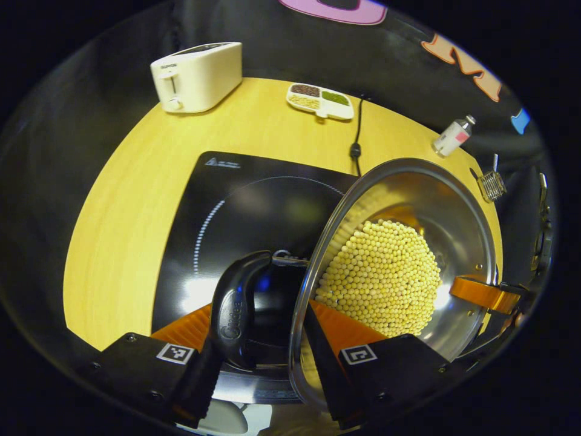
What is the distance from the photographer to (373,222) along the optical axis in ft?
0.657

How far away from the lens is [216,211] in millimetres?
190

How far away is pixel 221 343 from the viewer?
0.078 m

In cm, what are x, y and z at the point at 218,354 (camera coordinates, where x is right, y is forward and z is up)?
(-3.5, 7.3, -8.3)

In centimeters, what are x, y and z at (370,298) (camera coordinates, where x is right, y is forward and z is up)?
(8.3, 16.8, -9.0)

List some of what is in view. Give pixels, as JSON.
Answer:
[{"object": "cream toaster", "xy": [195, 75]}]

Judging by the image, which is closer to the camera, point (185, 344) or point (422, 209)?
point (185, 344)

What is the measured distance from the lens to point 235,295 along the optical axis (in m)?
0.091

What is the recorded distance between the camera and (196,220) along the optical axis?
182mm

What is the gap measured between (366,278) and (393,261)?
4.1 centimetres

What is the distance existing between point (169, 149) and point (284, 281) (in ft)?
0.954

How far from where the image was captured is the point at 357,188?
11.8cm

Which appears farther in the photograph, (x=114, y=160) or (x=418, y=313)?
(x=114, y=160)

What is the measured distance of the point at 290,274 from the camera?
0.577ft

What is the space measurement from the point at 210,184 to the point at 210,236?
6.6 cm

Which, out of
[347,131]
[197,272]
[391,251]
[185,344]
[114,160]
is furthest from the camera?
[347,131]

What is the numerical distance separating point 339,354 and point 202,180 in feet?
0.709

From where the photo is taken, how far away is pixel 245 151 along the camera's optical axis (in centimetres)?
28.4
